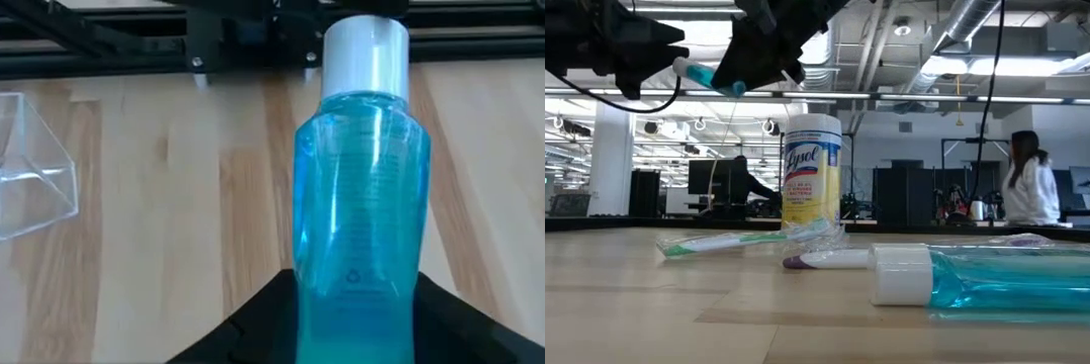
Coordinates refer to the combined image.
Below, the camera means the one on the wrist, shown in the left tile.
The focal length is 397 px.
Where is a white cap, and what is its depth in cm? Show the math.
Location: (365, 54)
Edge pixels: (323, 56), (407, 58)
Size in the image = √((407 − 323)² + (58 − 56)²) = 84 px
Physical size ≈ 2.3 cm
Distance from the camera = focal length × physical size / size in the image = 397 × 2.3 / 84 = 10.9 cm
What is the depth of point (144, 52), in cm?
36.8
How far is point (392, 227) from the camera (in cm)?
9.5
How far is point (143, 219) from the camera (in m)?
0.309
